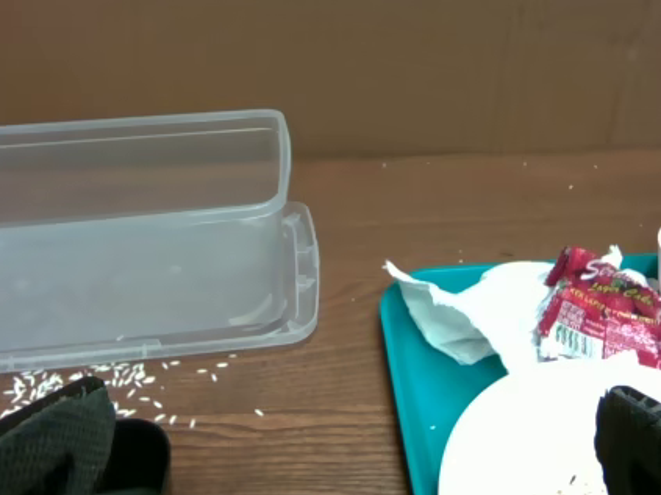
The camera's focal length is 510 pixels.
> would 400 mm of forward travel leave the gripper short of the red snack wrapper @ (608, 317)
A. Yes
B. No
B
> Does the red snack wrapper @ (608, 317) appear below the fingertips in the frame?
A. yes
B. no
B
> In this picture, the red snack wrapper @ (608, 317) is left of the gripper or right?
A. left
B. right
B
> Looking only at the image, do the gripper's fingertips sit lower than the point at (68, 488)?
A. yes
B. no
B
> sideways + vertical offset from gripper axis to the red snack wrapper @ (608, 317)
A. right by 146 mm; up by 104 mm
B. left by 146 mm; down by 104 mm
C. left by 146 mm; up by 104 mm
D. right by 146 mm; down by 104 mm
D
